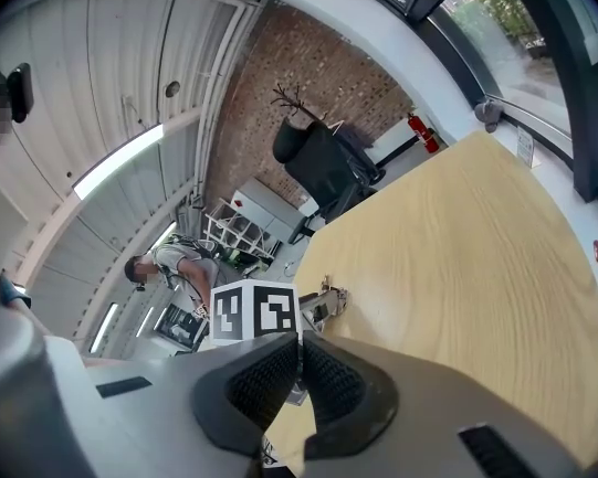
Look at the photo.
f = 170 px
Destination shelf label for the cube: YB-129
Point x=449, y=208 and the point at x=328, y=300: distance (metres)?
0.24 m.

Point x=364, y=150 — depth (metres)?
2.17 m.

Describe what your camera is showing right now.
A tilted wide-angle view shows a gripper over a light wooden table with a marker-covered cube, while a black chair, a brick wall, a red fire extinguisher and a person appear in the background.

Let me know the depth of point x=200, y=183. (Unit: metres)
3.51 m.

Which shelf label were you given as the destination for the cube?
YB-129

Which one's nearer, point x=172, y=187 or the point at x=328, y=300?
The point at x=328, y=300.

